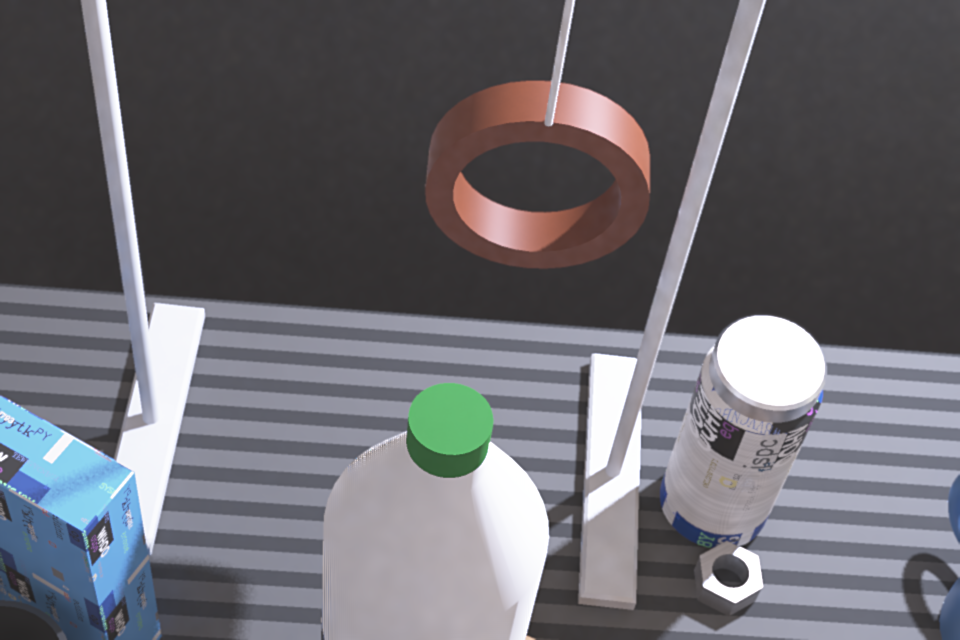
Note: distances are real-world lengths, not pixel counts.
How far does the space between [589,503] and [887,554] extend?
0.17m

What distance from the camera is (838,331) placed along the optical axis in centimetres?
137.8

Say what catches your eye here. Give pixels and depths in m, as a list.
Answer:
- jar (742, 430): 0.807 m

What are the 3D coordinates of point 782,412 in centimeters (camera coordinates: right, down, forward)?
(14.7, 4.5, 79.4)

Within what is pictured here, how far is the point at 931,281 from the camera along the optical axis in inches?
51.95

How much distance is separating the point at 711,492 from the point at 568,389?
134 millimetres

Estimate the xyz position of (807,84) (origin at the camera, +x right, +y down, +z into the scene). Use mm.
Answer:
(230, -165, 1144)

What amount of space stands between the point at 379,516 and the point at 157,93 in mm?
645

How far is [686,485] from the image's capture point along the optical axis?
0.87 meters

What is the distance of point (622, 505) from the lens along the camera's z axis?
0.91m

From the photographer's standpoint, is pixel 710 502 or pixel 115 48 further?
pixel 115 48

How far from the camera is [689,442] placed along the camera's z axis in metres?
0.85

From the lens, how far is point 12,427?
0.72 metres

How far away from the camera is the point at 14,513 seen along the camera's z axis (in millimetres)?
720

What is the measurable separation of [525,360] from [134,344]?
0.792ft

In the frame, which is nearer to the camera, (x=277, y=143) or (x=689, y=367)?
(x=689, y=367)

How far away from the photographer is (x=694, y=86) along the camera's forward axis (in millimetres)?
1148

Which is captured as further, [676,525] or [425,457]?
[676,525]
